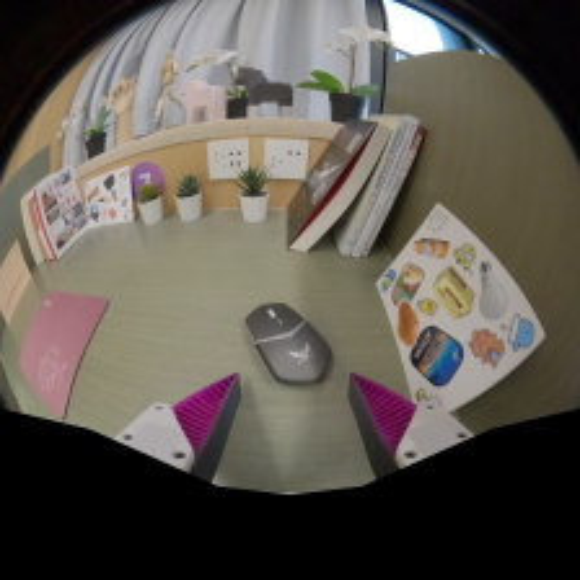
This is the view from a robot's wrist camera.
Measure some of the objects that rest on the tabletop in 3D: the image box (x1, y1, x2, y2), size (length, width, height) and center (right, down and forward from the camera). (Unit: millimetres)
- black computer mouse: [246, 303, 331, 383], [95, 55, 28], [-5, 56, 218] mm

